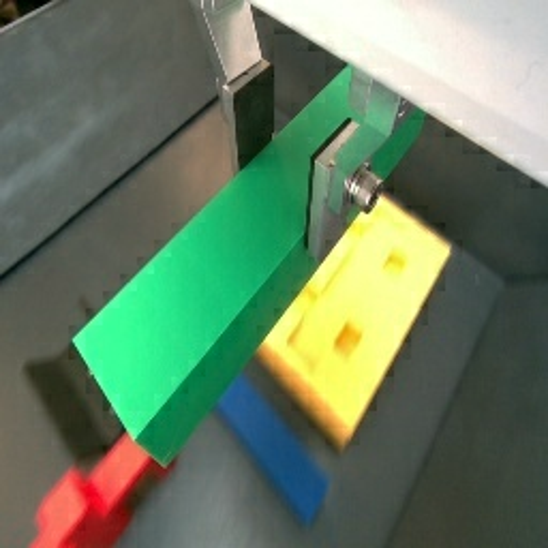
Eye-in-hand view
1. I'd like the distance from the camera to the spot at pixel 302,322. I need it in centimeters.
Roughly 39.6 centimeters.
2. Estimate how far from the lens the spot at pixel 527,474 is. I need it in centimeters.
Somewhere near 29.9 centimeters.
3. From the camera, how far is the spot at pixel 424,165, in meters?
The depth is 0.466 meters.
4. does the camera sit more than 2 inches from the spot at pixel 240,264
Yes.
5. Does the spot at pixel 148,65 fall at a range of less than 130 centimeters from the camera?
Yes.
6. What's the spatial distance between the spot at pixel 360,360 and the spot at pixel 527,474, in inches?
About 6.4 inches apart.
